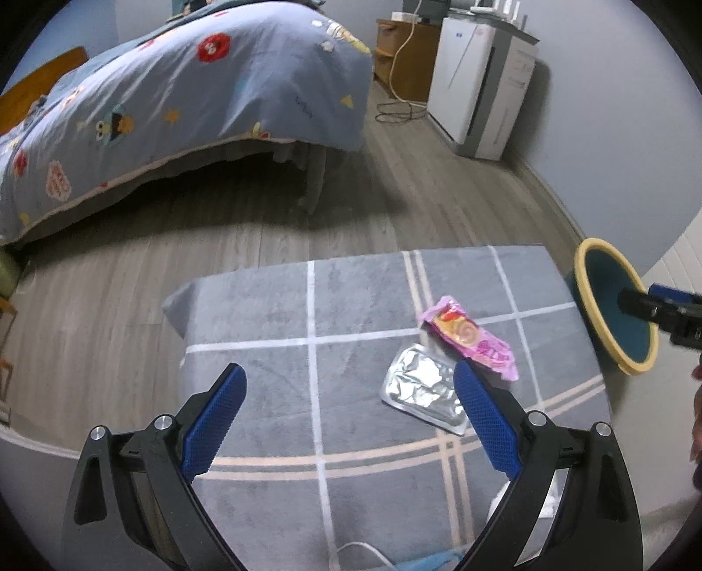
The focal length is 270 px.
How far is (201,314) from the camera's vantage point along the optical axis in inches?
10.59

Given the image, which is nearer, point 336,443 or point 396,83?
point 336,443

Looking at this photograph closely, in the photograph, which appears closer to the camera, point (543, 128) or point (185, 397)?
point (185, 397)

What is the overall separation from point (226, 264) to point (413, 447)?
552 millimetres

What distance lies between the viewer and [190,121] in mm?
442

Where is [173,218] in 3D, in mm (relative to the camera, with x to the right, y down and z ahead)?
(-532, -212, 659)

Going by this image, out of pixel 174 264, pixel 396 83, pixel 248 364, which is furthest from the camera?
pixel 396 83

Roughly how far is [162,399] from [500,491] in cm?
57.3

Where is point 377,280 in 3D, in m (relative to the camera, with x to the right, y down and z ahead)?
(0.030, -0.011, 0.307)

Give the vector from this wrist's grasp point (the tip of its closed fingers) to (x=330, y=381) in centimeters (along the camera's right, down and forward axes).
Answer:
(-2.0, 5.1, 11.6)

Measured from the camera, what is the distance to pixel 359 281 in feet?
0.999

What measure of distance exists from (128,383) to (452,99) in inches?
54.04

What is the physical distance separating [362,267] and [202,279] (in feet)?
0.641

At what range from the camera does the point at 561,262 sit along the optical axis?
2.163 ft

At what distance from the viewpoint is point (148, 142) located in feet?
1.466

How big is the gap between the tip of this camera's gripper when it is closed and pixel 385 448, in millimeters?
142

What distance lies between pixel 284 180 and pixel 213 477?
0.769 m

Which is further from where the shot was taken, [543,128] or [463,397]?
[543,128]

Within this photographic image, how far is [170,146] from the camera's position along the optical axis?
473mm

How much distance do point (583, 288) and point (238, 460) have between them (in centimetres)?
47.3

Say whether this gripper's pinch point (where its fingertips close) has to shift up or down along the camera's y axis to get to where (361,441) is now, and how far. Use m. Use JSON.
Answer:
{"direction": "down", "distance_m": 0.102}

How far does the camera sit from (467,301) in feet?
0.981

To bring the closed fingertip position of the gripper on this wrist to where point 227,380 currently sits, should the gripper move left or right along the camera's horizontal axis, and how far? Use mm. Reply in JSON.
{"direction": "left", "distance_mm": 46}

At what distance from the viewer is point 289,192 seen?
72.6 centimetres

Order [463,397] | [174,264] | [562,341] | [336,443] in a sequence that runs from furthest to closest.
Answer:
[174,264] > [562,341] > [336,443] > [463,397]

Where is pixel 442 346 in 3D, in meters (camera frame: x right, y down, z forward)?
(0.095, 0.059, 0.270)

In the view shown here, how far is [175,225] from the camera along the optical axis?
64.5cm
